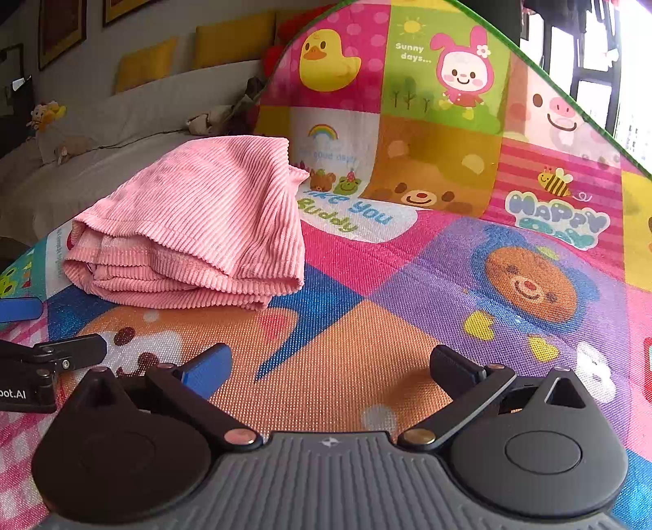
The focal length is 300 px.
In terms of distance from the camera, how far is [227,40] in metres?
0.97

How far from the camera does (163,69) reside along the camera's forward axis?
3.496 feet

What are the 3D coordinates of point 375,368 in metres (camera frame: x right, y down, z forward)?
(0.023, 0.048, 0.150)

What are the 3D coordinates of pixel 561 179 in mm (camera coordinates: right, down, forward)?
(318, -133, 312)

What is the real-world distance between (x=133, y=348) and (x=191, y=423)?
127 mm

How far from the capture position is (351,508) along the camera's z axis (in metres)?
0.04

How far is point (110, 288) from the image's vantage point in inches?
7.00

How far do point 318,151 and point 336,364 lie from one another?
430 millimetres

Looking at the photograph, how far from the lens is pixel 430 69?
0.36 meters

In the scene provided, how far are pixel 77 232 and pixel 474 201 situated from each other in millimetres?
454

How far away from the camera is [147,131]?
43.42 inches

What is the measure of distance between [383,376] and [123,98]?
1730mm

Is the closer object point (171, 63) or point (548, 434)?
point (548, 434)

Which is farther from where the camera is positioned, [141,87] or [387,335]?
[141,87]

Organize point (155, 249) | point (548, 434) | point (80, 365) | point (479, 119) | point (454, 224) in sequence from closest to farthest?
point (548, 434) → point (80, 365) → point (155, 249) → point (454, 224) → point (479, 119)

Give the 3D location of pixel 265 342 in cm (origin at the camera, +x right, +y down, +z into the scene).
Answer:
(-3.6, 3.7, 16.4)

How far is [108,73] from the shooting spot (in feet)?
3.65

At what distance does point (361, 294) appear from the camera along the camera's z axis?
19.3cm

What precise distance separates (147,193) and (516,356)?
0.895 feet

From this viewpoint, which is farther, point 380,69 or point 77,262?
point 380,69

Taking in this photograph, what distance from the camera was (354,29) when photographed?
36.5 centimetres

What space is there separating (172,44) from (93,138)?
672 millimetres

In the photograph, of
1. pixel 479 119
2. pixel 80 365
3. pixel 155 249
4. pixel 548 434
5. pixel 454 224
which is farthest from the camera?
pixel 479 119
